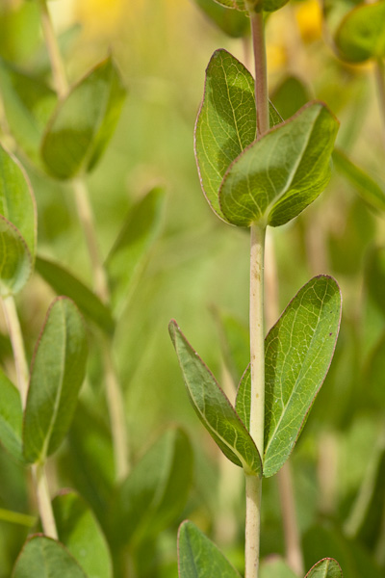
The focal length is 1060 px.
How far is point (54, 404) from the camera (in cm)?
21.4
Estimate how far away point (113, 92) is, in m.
0.255
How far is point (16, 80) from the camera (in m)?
0.267
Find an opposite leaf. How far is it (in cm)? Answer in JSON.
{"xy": [54, 380], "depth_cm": 21.1}
